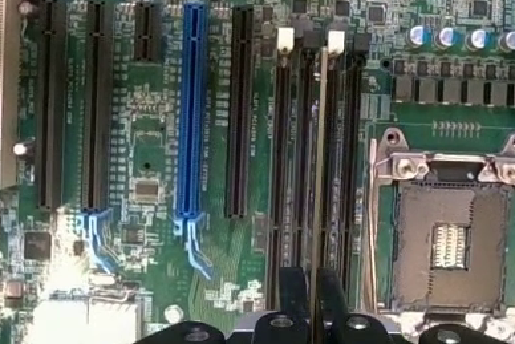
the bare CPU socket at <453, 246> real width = 4.8 cm.
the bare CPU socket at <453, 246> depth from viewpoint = 23.1 cm.
